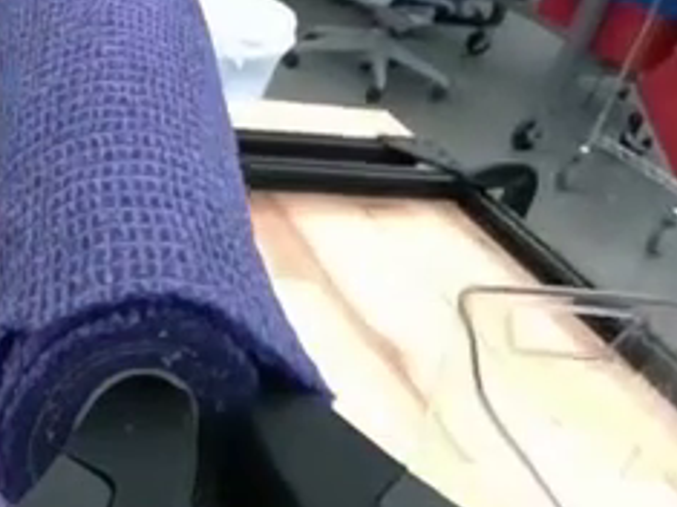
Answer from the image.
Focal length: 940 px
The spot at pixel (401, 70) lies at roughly 159.7 inches from the camera.
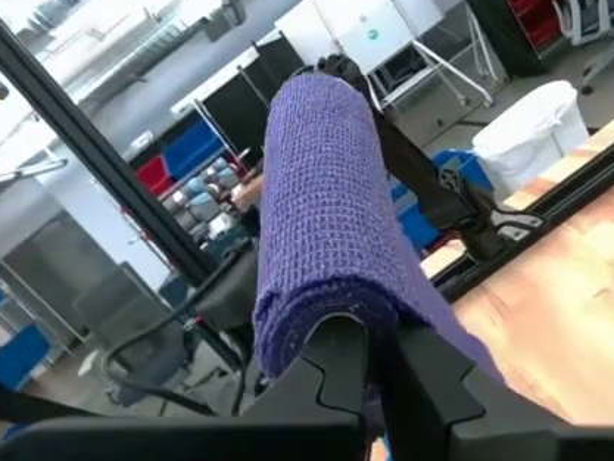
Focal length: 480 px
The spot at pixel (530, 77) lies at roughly 164.6 inches from the camera.
